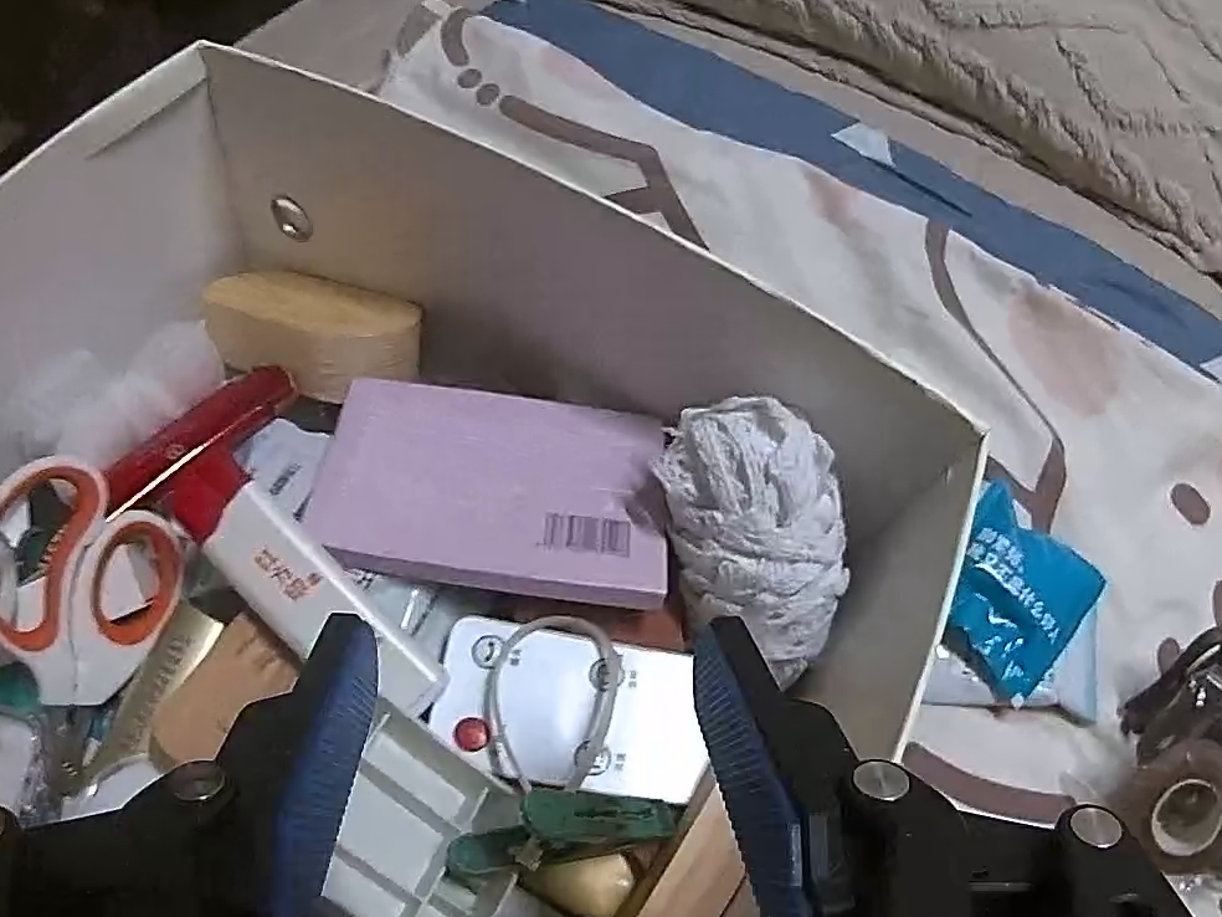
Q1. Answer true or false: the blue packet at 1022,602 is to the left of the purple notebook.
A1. False

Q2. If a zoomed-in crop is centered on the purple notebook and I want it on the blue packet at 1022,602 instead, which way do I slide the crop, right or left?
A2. Right

